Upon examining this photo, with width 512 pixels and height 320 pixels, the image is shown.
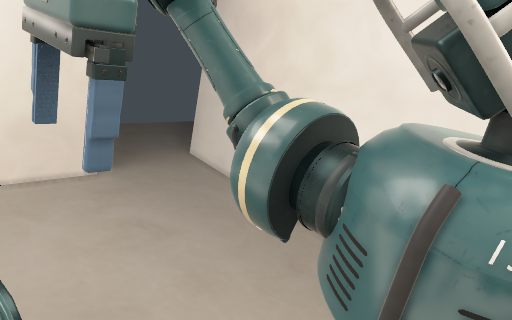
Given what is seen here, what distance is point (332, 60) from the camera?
233.8cm

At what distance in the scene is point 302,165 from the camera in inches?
18.96

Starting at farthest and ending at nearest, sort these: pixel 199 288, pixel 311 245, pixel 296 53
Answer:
1. pixel 296 53
2. pixel 311 245
3. pixel 199 288

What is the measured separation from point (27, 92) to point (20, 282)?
1074mm

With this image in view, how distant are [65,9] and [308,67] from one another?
7.425 ft

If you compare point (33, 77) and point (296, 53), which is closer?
point (33, 77)

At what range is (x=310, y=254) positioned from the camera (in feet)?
7.452

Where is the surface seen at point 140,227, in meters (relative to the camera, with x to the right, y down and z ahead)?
(-0.602, 0.352, 2.197)

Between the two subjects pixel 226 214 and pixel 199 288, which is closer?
pixel 199 288

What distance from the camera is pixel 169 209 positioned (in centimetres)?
244.4

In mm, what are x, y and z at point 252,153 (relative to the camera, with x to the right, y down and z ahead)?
(-4, -7, 479)

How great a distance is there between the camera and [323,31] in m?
2.364

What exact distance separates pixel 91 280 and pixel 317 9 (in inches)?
71.31

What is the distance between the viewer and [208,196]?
2711 millimetres

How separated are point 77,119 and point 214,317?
1481 millimetres

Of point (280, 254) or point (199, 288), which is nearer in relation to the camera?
point (199, 288)

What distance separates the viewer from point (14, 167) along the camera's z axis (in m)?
2.342

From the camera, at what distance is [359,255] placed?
38.4 centimetres

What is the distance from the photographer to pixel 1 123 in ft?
7.270

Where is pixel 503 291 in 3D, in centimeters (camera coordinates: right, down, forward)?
(18.0, 9.6, 30.7)

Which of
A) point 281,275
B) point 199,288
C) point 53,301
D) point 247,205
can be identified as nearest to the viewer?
point 247,205

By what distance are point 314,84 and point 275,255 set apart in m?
0.997

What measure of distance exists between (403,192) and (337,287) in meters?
0.120
